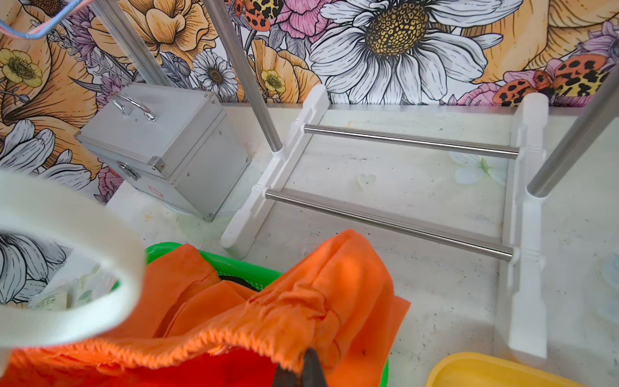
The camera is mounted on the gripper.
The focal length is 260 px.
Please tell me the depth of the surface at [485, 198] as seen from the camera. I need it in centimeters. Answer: 41.3
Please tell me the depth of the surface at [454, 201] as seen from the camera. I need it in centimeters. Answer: 42.1
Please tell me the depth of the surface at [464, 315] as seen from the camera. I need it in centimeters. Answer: 33.3
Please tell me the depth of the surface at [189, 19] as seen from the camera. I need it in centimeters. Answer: 59.2
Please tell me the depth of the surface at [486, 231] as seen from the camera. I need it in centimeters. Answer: 38.5
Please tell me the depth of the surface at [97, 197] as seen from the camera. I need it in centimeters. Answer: 63.2
